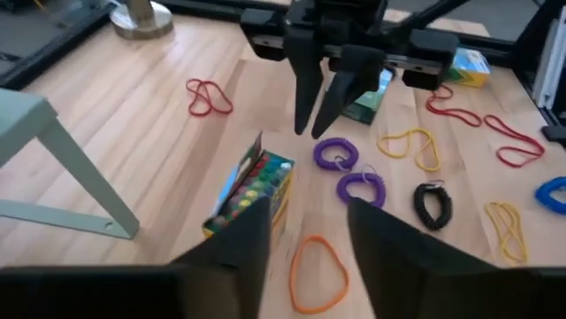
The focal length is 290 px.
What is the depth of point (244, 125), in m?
0.36
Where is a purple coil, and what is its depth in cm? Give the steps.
Location: (337, 142)
Endpoints: (313, 154), (358, 154)
Apparent size = 358 − 313 = 45 px
True size ≈ 5.3 cm
Depth = focal length × true size / apparent size = 290 × 5.3 / 45 = 34.2 cm
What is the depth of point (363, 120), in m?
0.38
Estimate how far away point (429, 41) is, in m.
0.21
